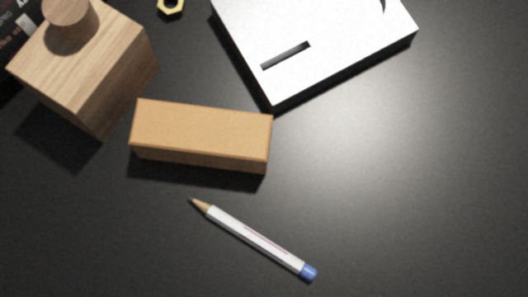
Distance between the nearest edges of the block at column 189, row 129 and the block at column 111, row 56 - 13mm
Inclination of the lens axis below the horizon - 75°
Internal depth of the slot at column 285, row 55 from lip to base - 11mm
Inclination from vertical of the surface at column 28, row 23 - 21°
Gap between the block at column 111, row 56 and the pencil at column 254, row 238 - 65mm
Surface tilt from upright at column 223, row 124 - 90°
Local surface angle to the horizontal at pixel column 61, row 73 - 0°
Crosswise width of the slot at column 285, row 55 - 6mm
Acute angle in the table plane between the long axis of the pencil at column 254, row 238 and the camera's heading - 60°
